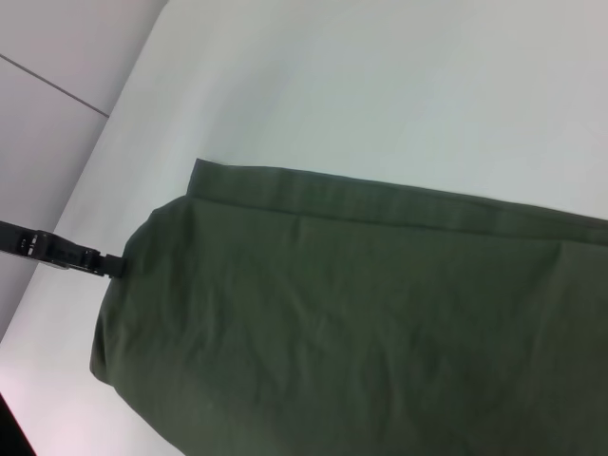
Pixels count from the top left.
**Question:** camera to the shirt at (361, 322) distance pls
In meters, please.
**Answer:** Roughly 0.359 meters.

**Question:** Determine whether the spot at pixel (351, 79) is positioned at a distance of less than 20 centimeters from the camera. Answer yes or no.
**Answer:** No.

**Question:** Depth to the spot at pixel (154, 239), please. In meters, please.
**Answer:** 0.560 meters from the camera.

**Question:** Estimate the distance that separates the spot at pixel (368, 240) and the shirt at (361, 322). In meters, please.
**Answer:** Straight line: 0.057 meters.

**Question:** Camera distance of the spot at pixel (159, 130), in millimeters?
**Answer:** It's 701 millimeters away.

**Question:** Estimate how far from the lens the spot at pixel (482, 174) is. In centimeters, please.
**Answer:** Approximately 33.8 centimeters.

